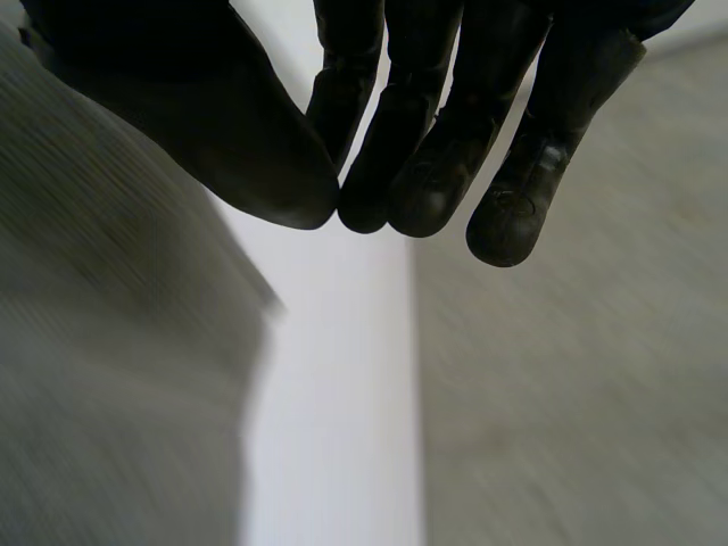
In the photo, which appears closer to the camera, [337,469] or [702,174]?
[337,469]

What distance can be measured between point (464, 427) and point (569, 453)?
13.2cm

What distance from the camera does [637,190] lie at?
2.158 ft

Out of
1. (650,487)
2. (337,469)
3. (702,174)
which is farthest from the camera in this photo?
(702,174)

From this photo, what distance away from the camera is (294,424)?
36.7cm

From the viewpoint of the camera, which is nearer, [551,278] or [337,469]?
[337,469]

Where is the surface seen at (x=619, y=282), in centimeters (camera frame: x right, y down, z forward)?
(35.7, 1.8, 61.3)

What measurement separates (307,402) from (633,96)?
2.373ft

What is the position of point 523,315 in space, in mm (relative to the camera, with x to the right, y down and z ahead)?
(236, 67, 645)

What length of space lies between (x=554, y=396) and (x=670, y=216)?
30.4 centimetres

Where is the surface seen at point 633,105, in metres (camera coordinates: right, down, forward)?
(0.445, -0.268, 0.724)

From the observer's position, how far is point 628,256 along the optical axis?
2.044 feet

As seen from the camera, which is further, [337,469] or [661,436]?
[661,436]

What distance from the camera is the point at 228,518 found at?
0.284 metres

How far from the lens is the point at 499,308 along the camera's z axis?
66.4 centimetres

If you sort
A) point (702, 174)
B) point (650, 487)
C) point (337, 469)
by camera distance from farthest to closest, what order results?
point (702, 174) → point (650, 487) → point (337, 469)

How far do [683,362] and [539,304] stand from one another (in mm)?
181

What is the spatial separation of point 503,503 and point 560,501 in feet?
0.220

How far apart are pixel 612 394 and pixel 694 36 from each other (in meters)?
0.615

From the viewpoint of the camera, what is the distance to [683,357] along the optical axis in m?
0.546

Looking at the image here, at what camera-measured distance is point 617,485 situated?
519mm

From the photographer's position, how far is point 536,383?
600 mm

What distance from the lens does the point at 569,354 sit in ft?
1.967
